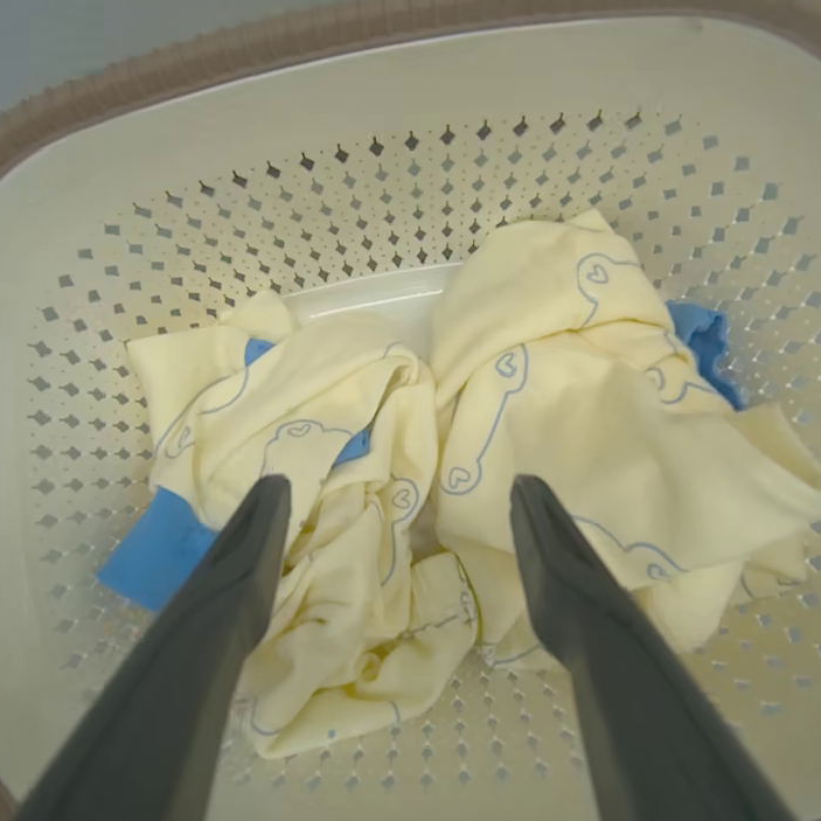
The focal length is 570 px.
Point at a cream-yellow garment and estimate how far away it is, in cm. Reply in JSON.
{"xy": [686, 480], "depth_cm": 16.3}
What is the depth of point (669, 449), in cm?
16.8
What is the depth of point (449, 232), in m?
0.24
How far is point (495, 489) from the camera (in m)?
0.22
